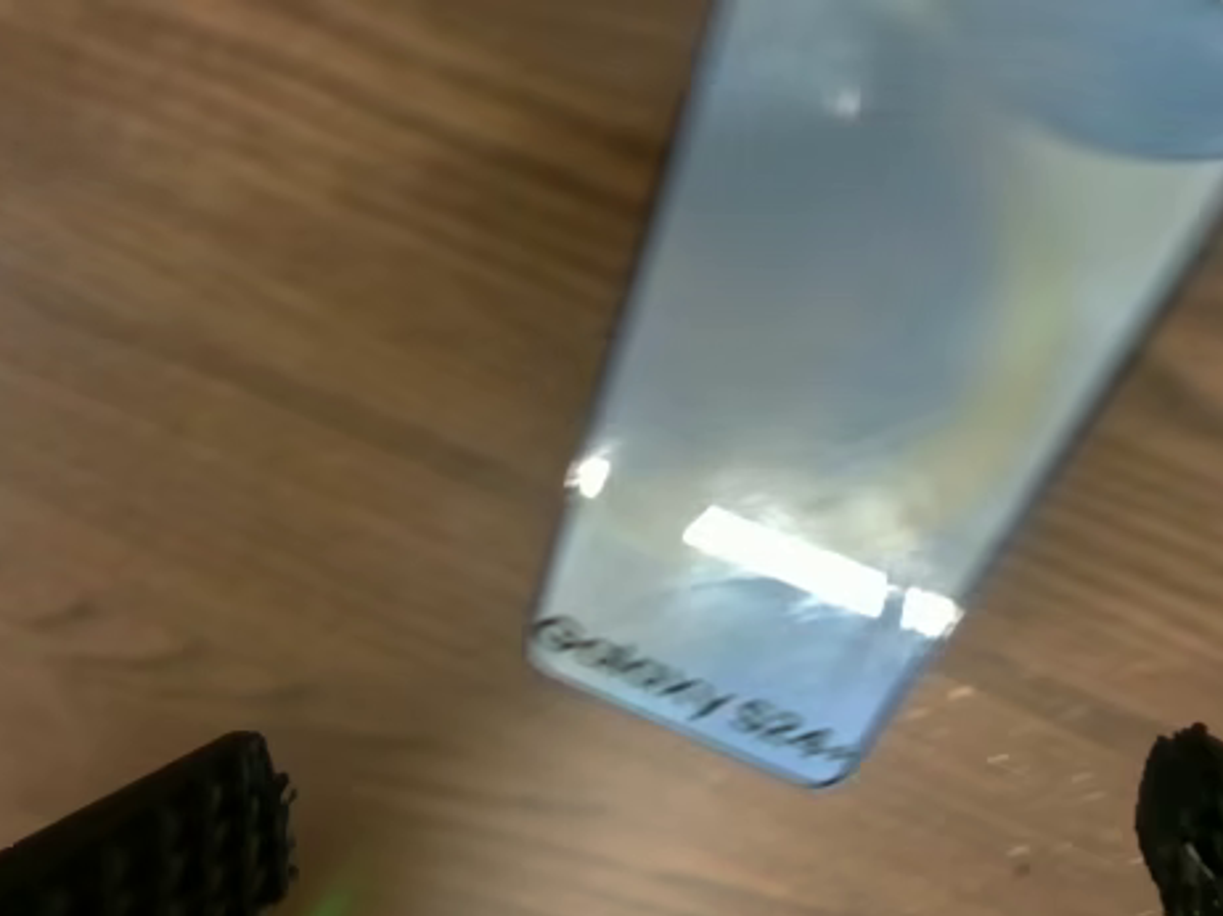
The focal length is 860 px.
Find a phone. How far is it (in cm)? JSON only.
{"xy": [964, 168], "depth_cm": 12.6}
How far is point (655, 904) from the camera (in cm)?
23.5
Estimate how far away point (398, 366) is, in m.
0.17
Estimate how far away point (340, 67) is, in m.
0.14
